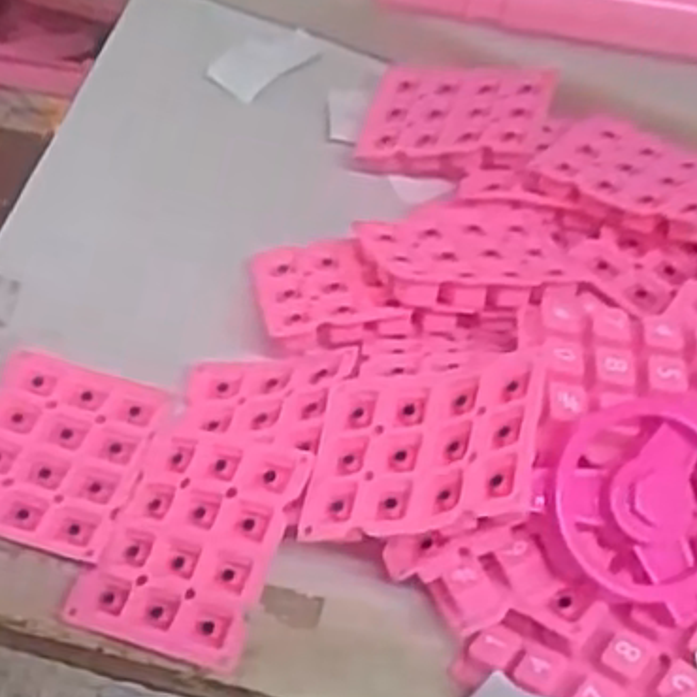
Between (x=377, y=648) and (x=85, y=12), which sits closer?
(x=377, y=648)

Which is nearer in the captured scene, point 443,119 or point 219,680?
point 219,680

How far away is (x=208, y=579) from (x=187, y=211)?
18.8 cm

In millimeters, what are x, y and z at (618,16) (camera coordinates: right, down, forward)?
(91, -110, 411)

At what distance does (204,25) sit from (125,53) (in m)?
0.03

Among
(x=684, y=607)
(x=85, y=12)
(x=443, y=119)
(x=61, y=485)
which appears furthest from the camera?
(x=85, y=12)

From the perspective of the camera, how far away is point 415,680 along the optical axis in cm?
28.1

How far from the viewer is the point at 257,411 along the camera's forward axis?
12.45 inches

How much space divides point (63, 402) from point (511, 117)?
0.18 m

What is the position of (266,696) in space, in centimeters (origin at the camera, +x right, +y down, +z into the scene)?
(-2.1, 8.8, 27.8)

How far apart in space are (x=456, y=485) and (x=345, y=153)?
168 mm

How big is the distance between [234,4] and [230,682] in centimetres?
27.6

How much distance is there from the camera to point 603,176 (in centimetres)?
36.6

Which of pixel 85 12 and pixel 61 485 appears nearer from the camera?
pixel 61 485

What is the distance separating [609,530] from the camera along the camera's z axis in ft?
0.89

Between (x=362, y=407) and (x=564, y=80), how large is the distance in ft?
0.55

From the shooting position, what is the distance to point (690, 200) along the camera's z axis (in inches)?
13.97

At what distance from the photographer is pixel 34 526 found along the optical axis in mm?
296

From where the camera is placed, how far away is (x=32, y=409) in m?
0.32

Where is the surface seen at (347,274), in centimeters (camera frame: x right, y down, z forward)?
(-0.1, -2.1, 35.4)

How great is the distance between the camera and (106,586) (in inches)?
11.17

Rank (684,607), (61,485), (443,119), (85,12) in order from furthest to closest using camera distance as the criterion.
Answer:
(85,12), (443,119), (61,485), (684,607)

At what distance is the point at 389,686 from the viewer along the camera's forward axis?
280 mm
